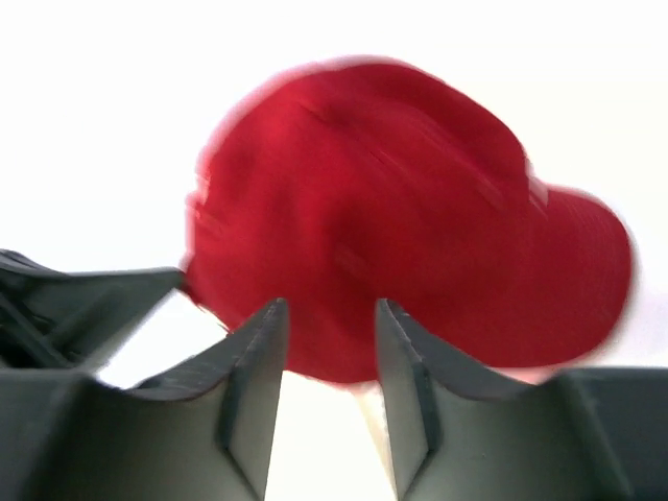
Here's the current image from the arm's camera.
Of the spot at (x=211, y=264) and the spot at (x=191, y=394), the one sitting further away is the spot at (x=211, y=264).
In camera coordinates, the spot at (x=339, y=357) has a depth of 20.1 centimeters.
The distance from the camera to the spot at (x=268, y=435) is 10.4 centimeters.
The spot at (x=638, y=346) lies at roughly 23.8 centimeters from the camera.
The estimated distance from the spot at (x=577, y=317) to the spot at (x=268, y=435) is 19.7 centimeters.
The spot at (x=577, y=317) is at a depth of 22.8 centimeters.
